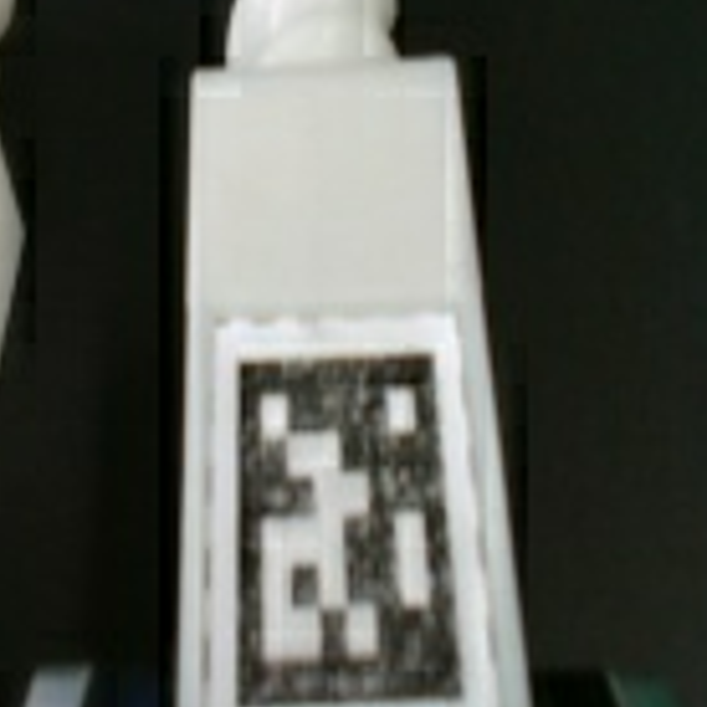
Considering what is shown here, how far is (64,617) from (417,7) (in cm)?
7.8

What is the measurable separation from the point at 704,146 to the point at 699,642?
46 mm

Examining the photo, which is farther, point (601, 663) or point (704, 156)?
point (704, 156)

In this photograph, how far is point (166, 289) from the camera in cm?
11.8

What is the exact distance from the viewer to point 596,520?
0.110 metres

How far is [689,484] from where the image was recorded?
112 mm

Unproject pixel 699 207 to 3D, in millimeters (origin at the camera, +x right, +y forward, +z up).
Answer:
(52, 126, 12)

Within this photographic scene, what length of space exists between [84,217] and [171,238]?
1.4 centimetres

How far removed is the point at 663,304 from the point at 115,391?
0.258 feet

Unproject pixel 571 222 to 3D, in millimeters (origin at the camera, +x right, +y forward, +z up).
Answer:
(33, 124, 11)

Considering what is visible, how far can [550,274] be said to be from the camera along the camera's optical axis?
121mm

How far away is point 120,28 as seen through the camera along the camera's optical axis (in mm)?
133

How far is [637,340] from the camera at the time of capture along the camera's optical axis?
11.8 centimetres

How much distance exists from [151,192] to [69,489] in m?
0.030

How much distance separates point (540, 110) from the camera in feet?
0.428

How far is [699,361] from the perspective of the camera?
0.118 m

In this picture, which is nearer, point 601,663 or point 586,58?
point 601,663

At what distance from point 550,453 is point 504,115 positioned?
3.4 centimetres

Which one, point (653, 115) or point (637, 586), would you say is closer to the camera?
point (637, 586)

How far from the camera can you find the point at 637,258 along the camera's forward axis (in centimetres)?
12.3

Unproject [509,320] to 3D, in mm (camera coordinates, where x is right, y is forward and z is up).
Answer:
(22, 118, 3)
